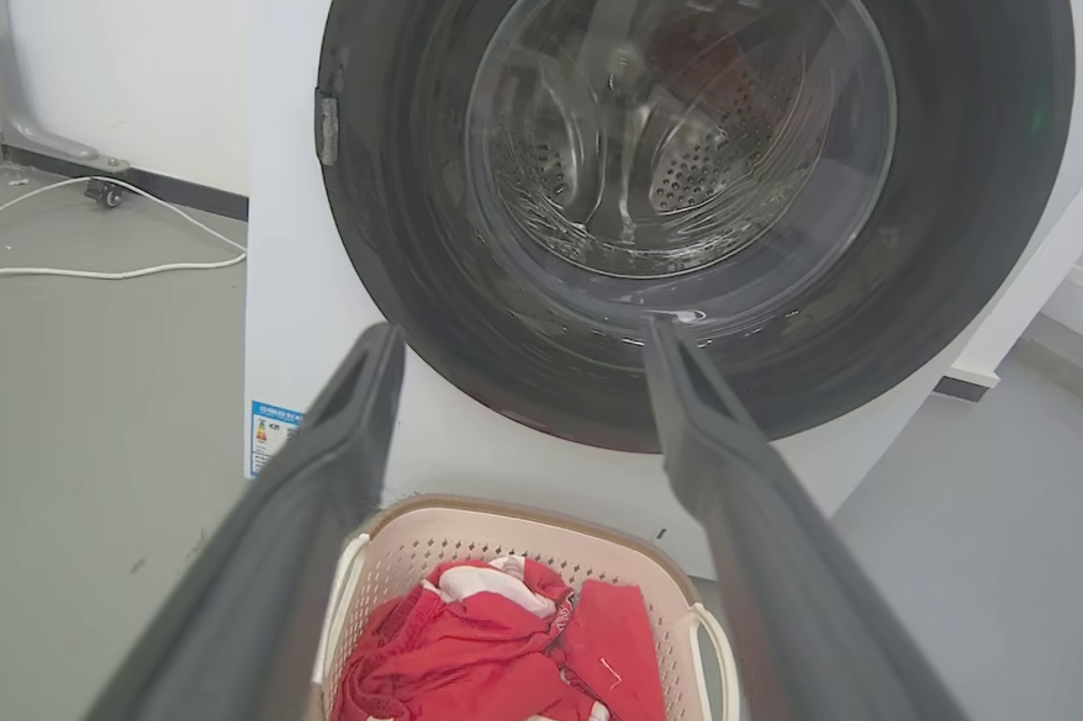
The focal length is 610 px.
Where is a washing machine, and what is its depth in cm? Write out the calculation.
Location: (718, 99)
Edge pixels: (249, 222), (1044, 222)
Apparent size = 1044 - 249 = 795 px
True size ~ 58.1 cm
Depth = focal length * true size / apparent size = 610 * 58.1 / 795 = 44.6 cm
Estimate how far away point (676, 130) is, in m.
0.47
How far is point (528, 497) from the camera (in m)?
0.63
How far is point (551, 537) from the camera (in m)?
0.57
